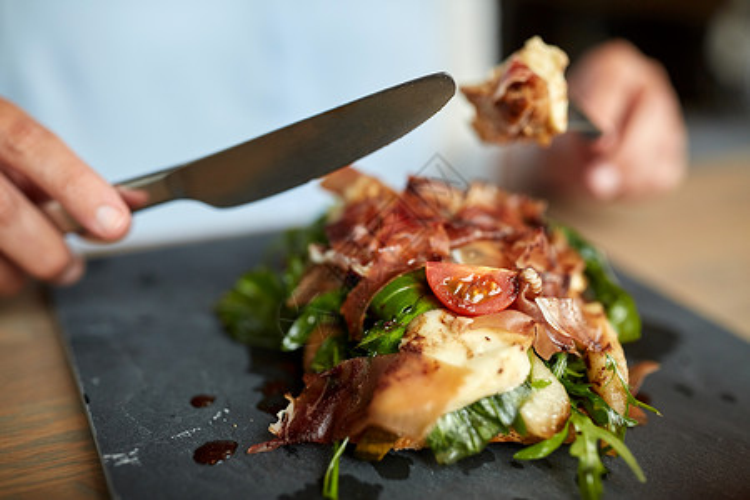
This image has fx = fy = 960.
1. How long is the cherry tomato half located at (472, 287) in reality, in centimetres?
Best guess, 2.8 centimetres.
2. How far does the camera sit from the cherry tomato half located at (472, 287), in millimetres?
I'd say 296 millimetres.
